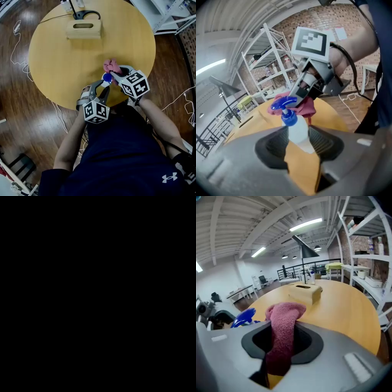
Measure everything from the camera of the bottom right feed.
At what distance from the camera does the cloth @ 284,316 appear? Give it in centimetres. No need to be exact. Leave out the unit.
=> 8
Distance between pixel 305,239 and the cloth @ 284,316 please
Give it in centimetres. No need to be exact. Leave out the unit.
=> 515
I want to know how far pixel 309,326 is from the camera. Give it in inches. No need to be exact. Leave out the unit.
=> 3
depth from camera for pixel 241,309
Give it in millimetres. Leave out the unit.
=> 1749
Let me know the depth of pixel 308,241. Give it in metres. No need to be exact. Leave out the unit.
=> 3.52
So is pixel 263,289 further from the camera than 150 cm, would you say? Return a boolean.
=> True
